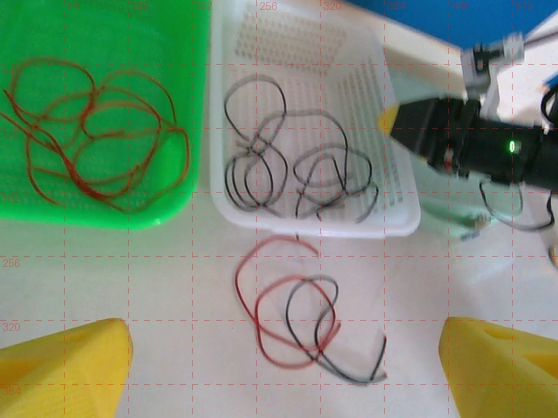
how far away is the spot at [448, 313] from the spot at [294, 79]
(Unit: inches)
17.5
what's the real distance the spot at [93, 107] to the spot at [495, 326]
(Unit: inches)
18.8
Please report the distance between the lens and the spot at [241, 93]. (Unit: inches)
20.5
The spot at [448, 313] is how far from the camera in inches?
20.5
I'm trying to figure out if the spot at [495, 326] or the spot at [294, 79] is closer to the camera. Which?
spot at [495, 326]
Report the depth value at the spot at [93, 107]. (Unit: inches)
16.9
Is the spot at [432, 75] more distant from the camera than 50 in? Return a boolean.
False
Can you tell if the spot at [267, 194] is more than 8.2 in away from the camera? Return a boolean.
True
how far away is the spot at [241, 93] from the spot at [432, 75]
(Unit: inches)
14.3
